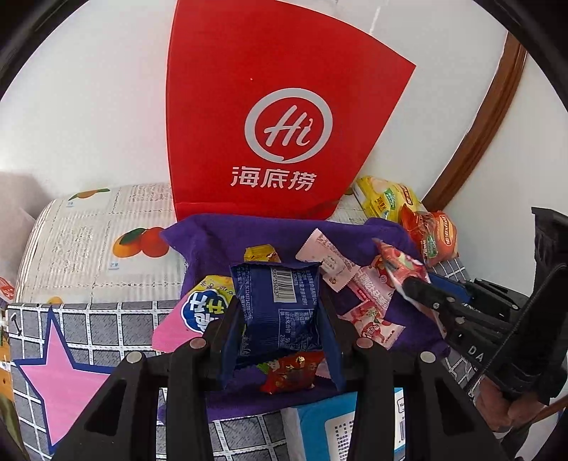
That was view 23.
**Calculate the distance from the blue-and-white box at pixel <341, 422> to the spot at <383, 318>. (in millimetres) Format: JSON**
{"answer_mm": 169}

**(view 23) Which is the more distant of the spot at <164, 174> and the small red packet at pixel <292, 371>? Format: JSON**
{"answer": "spot at <164, 174>"}

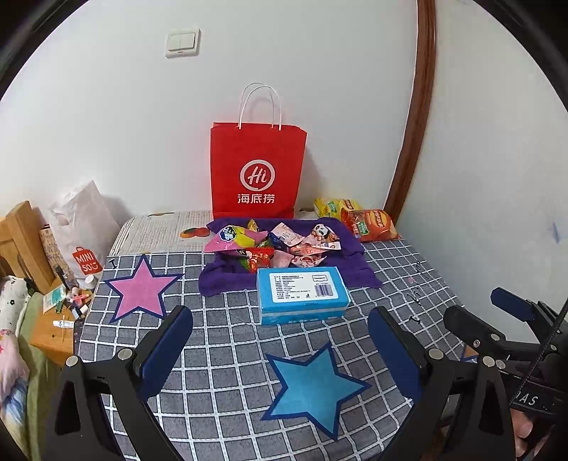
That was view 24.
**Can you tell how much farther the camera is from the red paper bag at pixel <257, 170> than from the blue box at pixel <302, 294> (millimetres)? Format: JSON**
{"answer_mm": 142}

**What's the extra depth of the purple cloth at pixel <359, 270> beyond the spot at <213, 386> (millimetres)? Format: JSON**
{"answer_mm": 209}

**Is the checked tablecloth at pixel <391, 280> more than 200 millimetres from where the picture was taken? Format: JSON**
{"answer": true}

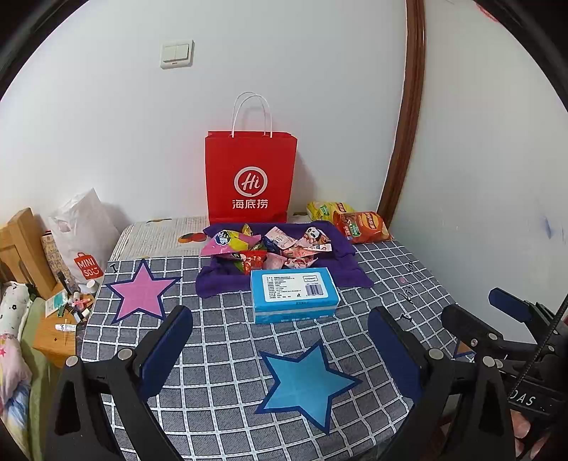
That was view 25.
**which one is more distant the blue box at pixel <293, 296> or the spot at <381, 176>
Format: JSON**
{"answer": "spot at <381, 176>"}

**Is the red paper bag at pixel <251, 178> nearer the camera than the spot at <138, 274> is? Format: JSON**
{"answer": false}

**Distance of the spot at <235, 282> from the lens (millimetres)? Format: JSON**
{"answer_mm": 426}

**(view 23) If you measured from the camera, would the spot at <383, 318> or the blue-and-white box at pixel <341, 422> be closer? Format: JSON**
{"answer": "blue-and-white box at pixel <341, 422>"}

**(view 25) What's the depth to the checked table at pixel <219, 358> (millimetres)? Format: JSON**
{"answer_mm": 316}

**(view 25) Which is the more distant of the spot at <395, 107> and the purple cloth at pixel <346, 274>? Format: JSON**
{"answer": "spot at <395, 107>"}

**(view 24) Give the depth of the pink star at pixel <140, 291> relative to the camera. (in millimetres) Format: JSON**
{"answer_mm": 377}

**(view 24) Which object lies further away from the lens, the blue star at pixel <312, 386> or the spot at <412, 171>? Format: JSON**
{"answer": "spot at <412, 171>"}

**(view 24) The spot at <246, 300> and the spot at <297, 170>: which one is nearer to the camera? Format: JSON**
{"answer": "spot at <246, 300>"}

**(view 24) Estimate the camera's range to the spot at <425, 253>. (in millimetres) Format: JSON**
{"answer_mm": 707}

